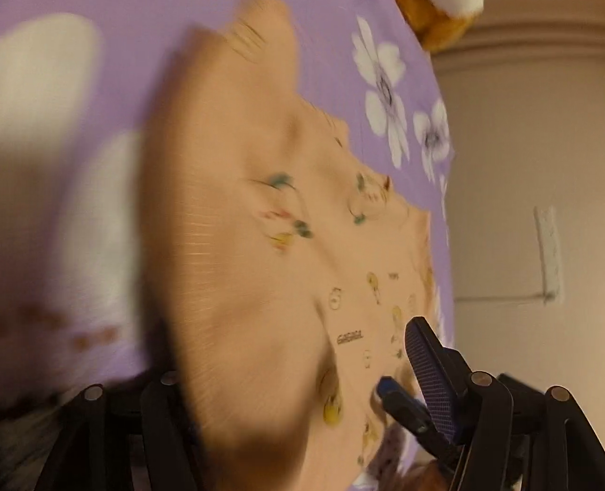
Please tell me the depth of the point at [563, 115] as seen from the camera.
883 millimetres
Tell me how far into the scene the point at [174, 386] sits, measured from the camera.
74 millimetres
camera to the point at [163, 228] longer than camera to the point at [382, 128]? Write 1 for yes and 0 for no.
0
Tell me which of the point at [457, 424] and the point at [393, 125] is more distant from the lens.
the point at [393, 125]
